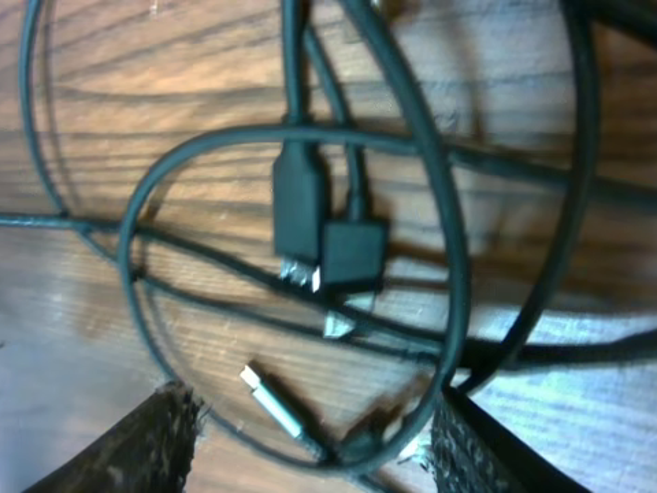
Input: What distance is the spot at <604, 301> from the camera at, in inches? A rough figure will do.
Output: Looks like 4 inches.
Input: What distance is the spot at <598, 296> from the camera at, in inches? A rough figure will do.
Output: Looks like 4 inches.
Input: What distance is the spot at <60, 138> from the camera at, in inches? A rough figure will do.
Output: Looks like 6 inches.
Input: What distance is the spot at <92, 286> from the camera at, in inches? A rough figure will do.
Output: Looks like 7 inches.
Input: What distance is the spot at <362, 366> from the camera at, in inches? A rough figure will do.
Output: Looks like 5 inches.
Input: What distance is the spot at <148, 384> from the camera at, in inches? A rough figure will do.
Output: Looks like 7 inches.
